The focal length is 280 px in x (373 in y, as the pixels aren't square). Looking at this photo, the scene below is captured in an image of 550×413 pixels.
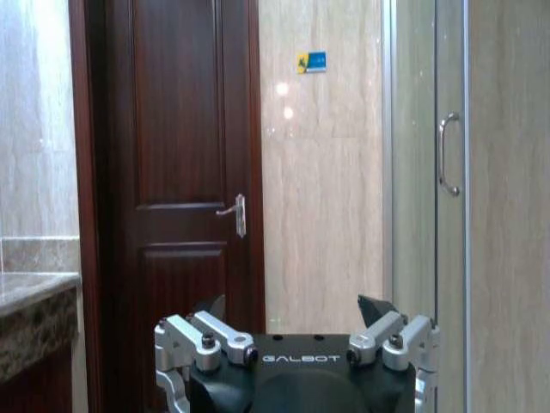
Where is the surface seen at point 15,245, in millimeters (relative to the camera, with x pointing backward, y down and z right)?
(-1245, 125, -1164)

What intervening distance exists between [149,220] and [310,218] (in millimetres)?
764

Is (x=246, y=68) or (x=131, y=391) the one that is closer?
(x=246, y=68)

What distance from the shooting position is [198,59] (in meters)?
1.30

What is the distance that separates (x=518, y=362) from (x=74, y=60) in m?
2.13

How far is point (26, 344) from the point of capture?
1013mm

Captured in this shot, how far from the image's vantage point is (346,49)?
117.8cm

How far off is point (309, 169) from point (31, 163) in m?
1.25

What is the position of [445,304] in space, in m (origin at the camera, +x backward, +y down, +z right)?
(-0.763, 0.197, 0.466)

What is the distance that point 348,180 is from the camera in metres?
1.19

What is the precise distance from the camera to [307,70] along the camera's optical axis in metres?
1.19

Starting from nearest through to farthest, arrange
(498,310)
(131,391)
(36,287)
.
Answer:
1. (36,287)
2. (498,310)
3. (131,391)

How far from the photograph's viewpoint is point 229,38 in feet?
4.23

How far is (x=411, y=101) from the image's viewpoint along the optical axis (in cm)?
114.7

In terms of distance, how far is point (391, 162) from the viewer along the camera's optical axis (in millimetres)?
1147

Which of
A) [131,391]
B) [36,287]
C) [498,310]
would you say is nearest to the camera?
[36,287]

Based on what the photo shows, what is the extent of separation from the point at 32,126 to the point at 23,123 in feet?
0.13

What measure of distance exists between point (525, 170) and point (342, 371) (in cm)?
145.5

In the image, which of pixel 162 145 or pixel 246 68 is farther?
pixel 162 145

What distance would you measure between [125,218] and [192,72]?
0.61m

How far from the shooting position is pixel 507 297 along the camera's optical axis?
1.17 meters

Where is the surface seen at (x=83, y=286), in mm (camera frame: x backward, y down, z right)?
(-1233, 260, -856)
